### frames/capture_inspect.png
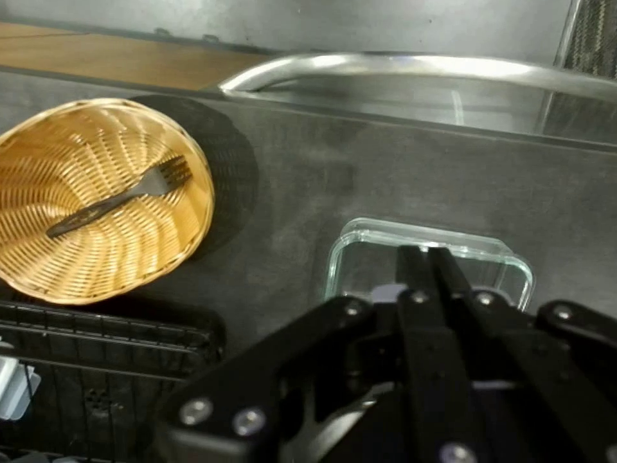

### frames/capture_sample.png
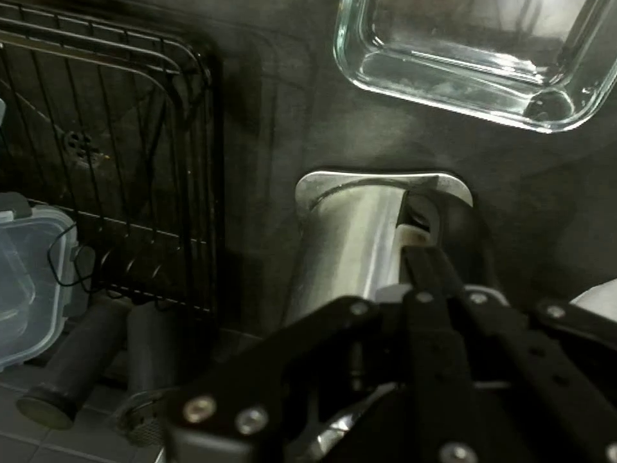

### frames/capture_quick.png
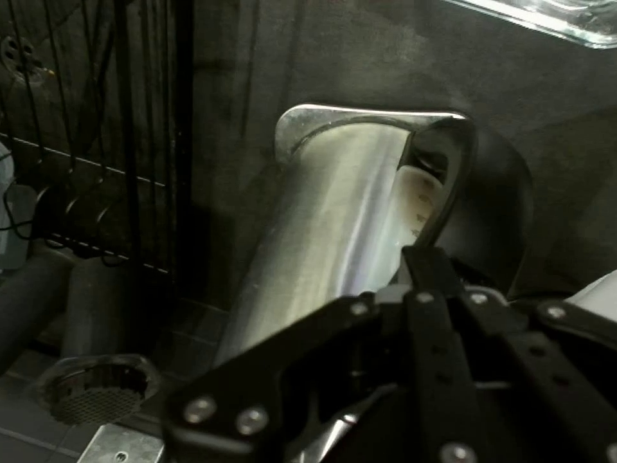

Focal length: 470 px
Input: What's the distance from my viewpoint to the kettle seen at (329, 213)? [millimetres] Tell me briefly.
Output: I'd estimate 294 mm.
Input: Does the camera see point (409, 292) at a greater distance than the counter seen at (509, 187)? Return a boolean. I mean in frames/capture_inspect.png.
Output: False
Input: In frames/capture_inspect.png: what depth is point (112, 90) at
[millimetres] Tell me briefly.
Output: 431 mm, roughly.
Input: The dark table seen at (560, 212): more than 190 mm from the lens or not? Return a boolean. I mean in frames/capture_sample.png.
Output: True
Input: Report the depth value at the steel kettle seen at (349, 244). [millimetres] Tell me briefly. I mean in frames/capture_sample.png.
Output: That's 382 mm.
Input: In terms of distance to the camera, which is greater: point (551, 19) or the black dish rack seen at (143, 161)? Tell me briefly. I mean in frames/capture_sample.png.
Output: The black dish rack seen at (143, 161) is further away.
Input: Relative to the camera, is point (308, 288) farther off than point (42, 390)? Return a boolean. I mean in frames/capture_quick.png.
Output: False
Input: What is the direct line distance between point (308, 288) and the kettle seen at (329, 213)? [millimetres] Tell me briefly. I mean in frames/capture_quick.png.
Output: About 59 mm, straight-line.
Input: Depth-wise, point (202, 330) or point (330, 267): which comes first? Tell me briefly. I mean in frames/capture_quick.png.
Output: That would be point (330, 267).
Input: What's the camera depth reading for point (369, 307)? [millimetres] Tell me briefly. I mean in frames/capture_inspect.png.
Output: 122 mm or so.
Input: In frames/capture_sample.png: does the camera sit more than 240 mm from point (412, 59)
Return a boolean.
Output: True
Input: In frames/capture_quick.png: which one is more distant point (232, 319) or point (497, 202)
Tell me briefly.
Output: Farther: point (232, 319)
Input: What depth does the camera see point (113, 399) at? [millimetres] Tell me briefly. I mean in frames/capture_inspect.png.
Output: Point (113, 399) sits about 531 mm away.
